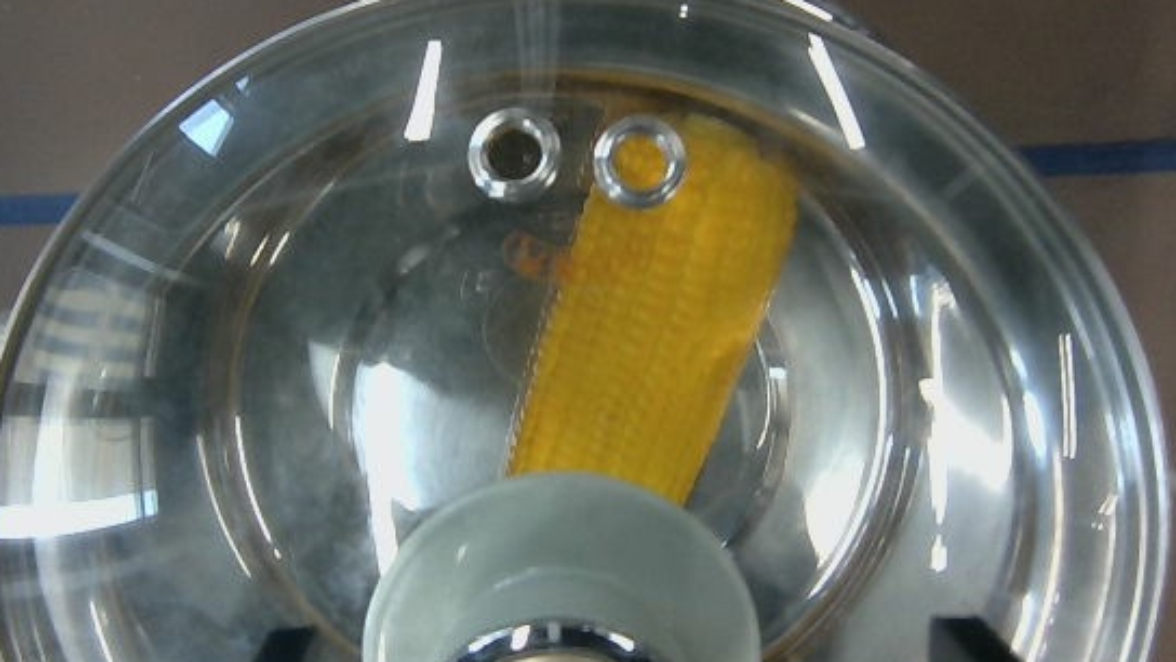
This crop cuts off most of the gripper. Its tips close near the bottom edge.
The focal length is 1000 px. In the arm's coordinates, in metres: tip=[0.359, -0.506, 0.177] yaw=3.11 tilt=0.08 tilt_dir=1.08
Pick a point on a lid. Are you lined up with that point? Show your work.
Lid: at (545, 208)
Going straight down, the gripper lands at: (619, 641)
Error right in the picture ≈ -0.014 m
Error up in the picture ≈ 0.061 m
Picture right, in the arm's axes = (cos(yaw), sin(yaw)) = (cos(3.11), sin(3.11)) = (-1.000, 0.032)
Picture up, in the arm's axes = (-sin(yaw), cos(yaw)) = (-0.032, -1.000)
Move = error right × picture right + error up × picture up = -0.014 × (-1.000, 0.032) + 0.061 × (-0.032, -1.000) = (0.012, -0.061) m
Goal = tip + move = (0.359, -0.506) + (0.012, -0.061) = (0.371, -0.567) m
Distance to move = √(0.012² + (-0.061)²) = 0.062 m
Lined up (within 0.02 m)? 0.062 ≥ 0.02, so no
